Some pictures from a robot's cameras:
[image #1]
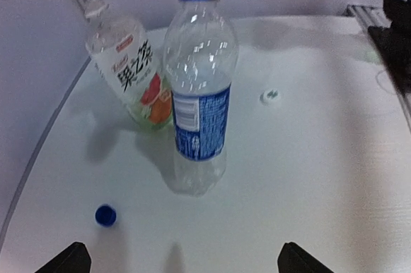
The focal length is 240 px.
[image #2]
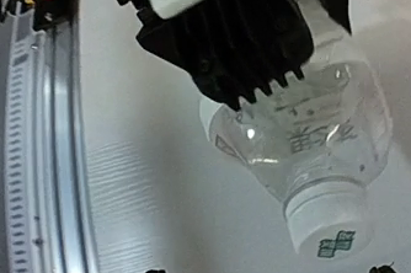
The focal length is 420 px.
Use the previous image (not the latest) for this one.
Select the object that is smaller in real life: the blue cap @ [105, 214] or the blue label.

the blue cap

